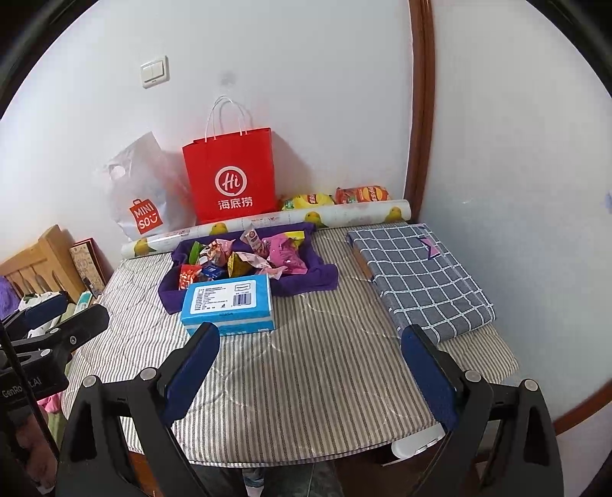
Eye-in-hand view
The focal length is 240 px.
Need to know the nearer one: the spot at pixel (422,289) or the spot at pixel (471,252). The spot at pixel (422,289).
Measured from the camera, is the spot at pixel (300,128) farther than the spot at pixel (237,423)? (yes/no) Yes.
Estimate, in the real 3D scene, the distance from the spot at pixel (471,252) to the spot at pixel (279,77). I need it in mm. Approx. 712 millimetres.
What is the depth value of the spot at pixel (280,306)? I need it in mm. Approx. 432 millimetres.
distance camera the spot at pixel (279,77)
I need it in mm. Approx. 496 millimetres.
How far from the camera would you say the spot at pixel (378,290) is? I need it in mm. Approx. 445 millimetres.
